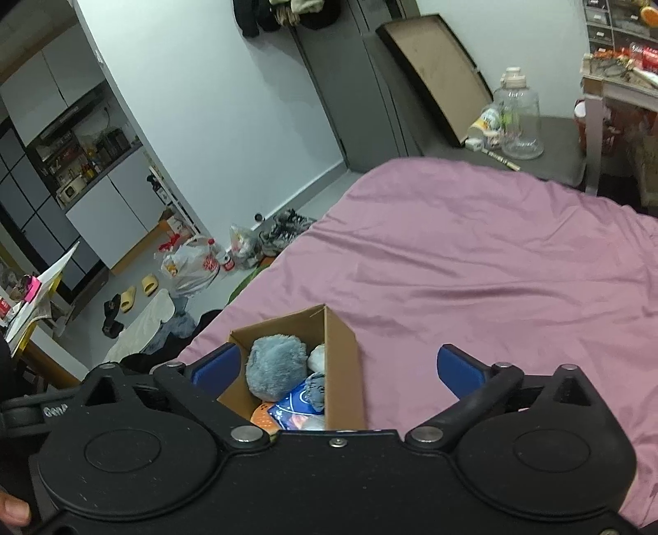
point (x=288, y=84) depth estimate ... 1368 mm
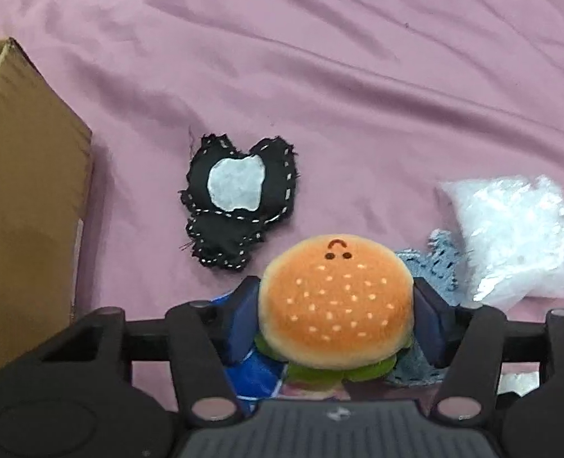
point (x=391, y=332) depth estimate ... 124 mm
